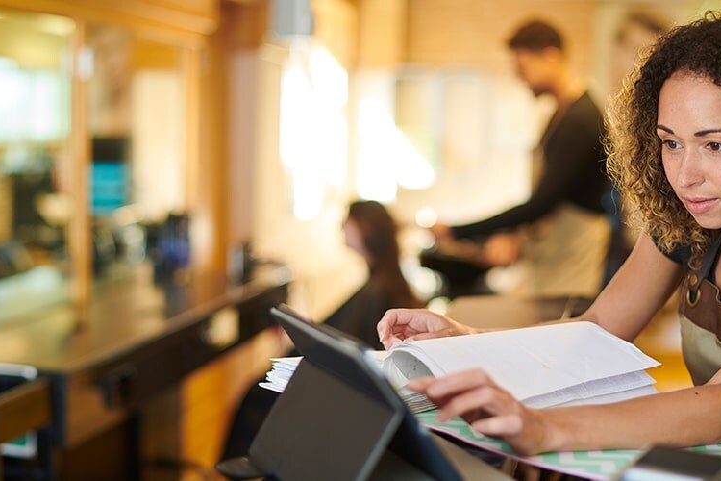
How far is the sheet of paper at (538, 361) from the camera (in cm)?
126.1
